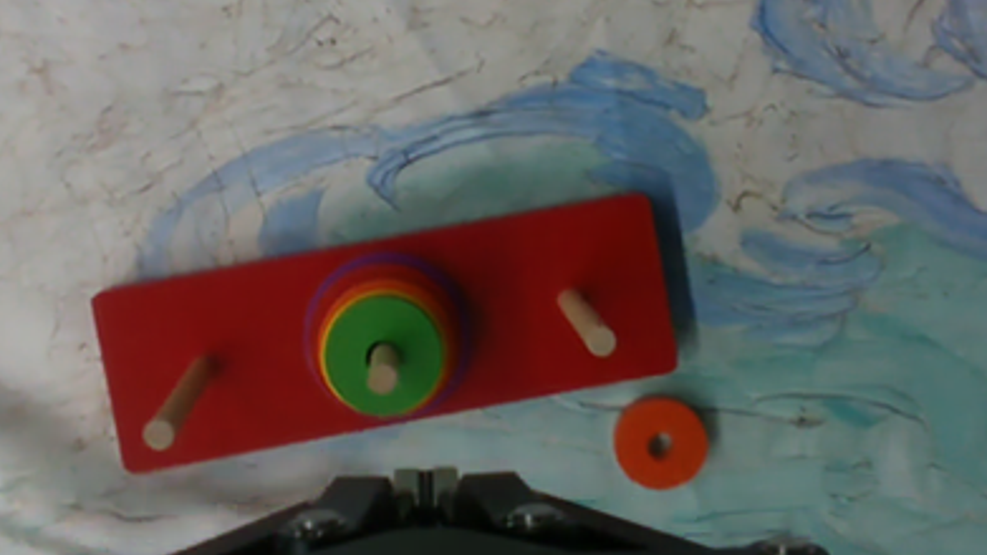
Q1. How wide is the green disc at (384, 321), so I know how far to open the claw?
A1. 35 millimeters

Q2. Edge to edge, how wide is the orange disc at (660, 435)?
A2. 30 millimeters

